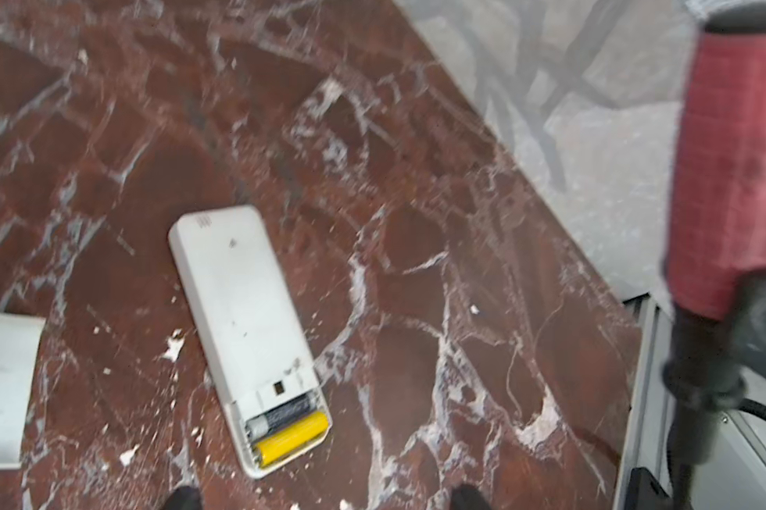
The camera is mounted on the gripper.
In a coordinate system for this image where y increases upward, would the yellow battery @ (x=292, y=435) get a lower y value than the white remote control?
=> yes
Starting from the middle of the photo, should the arm slide right or left to touch the white remote control?
=> left
For someone behind the camera facing the same way, is the white remote control on their right-hand side?
=> no
